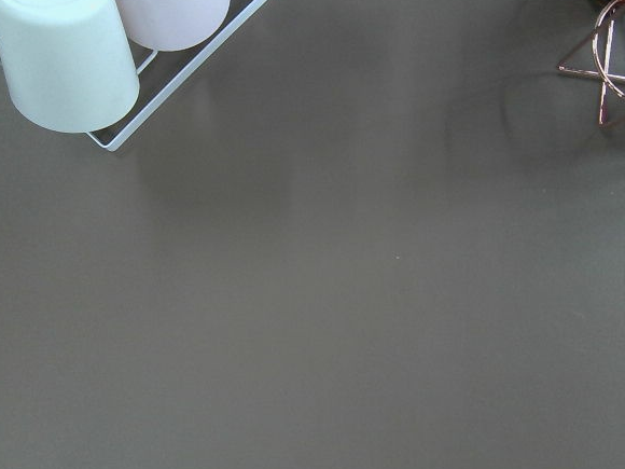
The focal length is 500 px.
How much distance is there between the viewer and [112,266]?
1.276 feet

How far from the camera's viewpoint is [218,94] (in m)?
0.401

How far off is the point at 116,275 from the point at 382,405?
0.227 m

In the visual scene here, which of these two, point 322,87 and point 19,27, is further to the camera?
point 322,87

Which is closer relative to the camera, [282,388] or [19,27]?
[19,27]

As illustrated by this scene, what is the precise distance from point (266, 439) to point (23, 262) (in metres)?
0.231

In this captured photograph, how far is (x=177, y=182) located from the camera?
0.395 metres

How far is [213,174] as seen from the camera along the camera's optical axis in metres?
0.396

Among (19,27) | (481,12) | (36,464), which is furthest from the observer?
(481,12)

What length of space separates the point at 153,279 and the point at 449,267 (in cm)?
23.1

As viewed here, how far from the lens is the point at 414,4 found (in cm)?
40.8

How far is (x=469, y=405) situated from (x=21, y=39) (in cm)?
38.1

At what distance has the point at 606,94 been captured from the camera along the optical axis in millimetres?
406

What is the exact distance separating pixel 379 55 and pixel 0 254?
1.103 feet

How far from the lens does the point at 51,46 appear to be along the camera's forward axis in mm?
262

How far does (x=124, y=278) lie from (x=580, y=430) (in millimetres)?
372

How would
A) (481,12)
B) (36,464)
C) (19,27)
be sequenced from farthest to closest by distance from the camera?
(481,12), (36,464), (19,27)

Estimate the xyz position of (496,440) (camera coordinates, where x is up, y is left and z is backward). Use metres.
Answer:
(-0.158, -0.141, -0.386)

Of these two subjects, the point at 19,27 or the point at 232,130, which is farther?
the point at 232,130

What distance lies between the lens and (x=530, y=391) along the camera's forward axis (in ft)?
1.276

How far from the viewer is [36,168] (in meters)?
0.392

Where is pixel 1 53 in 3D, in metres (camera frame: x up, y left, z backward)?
(0.100, 0.172, -0.275)

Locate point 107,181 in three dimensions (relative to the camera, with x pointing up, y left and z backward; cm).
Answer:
(4.1, 16.1, -39.3)
